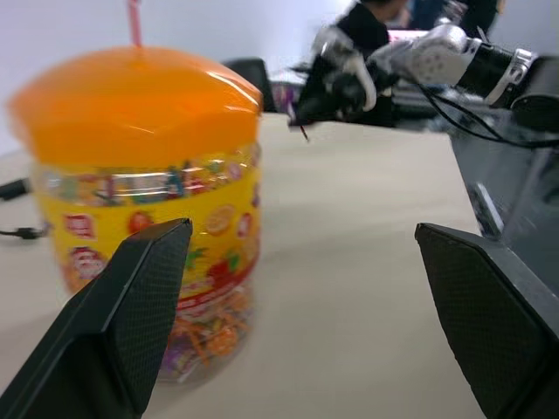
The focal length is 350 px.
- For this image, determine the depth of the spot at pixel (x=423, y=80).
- Roughly 40 cm
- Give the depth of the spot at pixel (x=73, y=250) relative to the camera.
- Roughly 19 cm
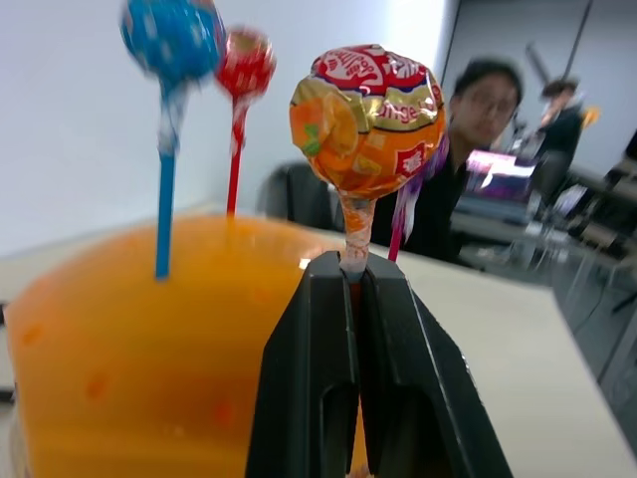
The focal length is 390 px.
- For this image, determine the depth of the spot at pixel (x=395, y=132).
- Roughly 8 cm
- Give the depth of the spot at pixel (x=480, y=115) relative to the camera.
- Roughly 101 cm
